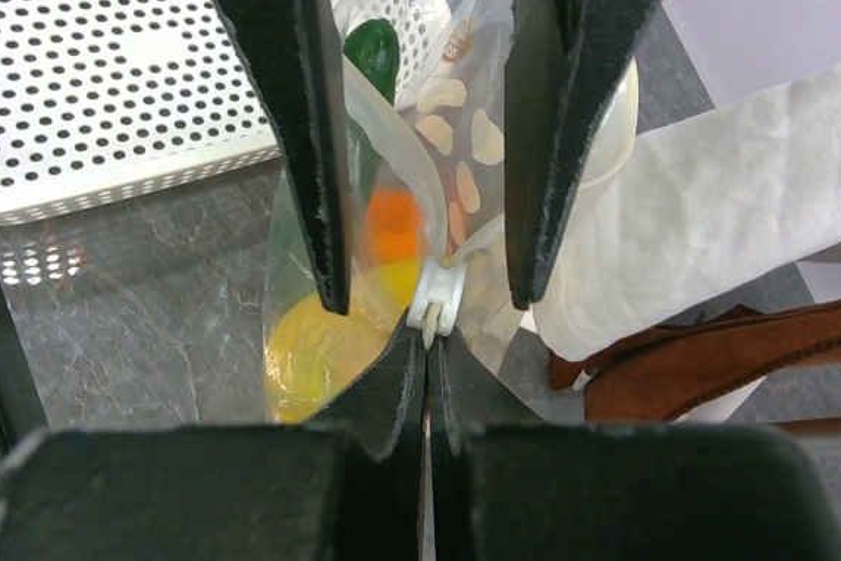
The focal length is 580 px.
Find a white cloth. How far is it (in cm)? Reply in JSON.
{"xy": [724, 196], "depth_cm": 18.2}
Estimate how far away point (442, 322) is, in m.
0.118
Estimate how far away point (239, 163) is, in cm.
37.3
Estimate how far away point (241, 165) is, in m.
0.375
